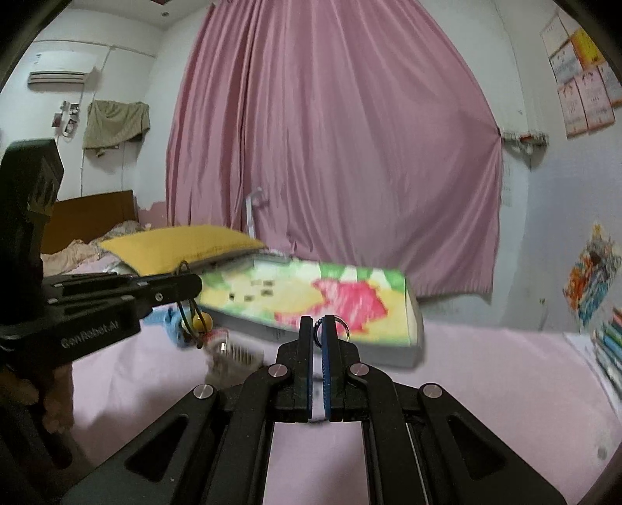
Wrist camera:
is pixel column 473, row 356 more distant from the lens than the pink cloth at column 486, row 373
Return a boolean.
true

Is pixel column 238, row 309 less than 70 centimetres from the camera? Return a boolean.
true

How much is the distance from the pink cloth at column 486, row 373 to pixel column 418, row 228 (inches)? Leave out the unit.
43.7

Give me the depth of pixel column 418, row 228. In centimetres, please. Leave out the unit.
121.7

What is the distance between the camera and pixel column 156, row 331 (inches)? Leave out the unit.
10.7

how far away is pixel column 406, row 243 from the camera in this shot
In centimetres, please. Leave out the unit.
126.6

